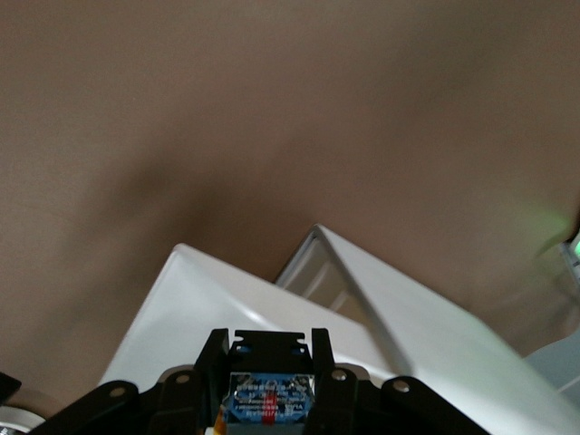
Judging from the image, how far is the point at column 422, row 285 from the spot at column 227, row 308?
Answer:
42.3 centimeters
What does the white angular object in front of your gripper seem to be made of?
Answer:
It seems to be made of smooth, glossy plastic.
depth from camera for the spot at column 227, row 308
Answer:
22.6 centimeters
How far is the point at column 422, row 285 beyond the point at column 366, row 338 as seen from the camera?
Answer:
29.0 centimeters
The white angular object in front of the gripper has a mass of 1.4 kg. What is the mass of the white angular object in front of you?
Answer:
1.4 kg
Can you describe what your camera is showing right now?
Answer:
Part of a black gripper with a blue circuit board is at the bottom, in front of a white angular object against a plain brown surface, with a small green glow at the right edge.
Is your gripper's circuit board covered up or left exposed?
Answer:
It is left exposed, with its components in view.
